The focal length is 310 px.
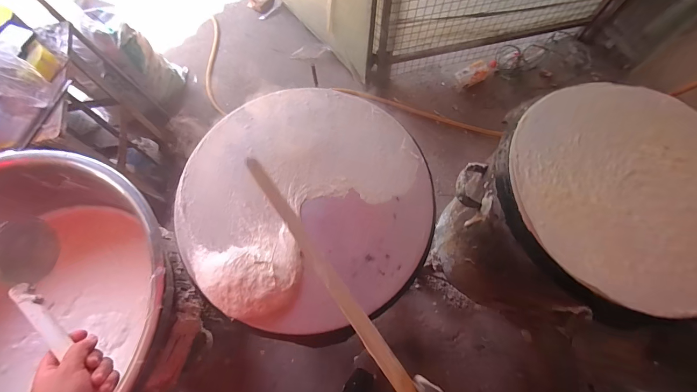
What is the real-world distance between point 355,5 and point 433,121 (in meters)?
0.667

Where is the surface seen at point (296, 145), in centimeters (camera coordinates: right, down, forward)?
(-8.5, -8.2, 49.4)

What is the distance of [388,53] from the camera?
147.8 cm

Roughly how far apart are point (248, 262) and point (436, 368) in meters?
1.065

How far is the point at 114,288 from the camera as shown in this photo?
0.651 m

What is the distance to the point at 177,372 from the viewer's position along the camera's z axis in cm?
64.3

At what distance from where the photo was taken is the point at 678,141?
0.533m

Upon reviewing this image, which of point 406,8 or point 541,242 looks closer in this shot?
point 541,242

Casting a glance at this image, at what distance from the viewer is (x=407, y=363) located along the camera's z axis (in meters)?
1.156

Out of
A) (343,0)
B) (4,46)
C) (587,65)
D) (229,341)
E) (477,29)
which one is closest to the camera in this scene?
(4,46)

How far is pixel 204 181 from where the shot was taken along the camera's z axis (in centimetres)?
46.6

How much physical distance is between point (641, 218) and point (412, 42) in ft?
4.068

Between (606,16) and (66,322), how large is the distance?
255.4 centimetres

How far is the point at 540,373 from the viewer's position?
1156 mm

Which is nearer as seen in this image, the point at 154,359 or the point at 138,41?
the point at 154,359

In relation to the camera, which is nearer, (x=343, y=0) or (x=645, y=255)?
(x=645, y=255)

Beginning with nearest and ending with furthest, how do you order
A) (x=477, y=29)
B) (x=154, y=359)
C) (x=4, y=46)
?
(x=154, y=359), (x=4, y=46), (x=477, y=29)

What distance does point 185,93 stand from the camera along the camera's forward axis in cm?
160.0

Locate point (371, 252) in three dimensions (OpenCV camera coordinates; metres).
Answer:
(0.033, 0.081, 0.436)

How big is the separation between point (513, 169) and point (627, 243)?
0.629 feet

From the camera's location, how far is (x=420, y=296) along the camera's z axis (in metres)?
1.228

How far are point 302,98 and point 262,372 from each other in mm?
1046

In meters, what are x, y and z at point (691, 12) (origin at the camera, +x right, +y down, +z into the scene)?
(1.535, -0.820, 1.368)
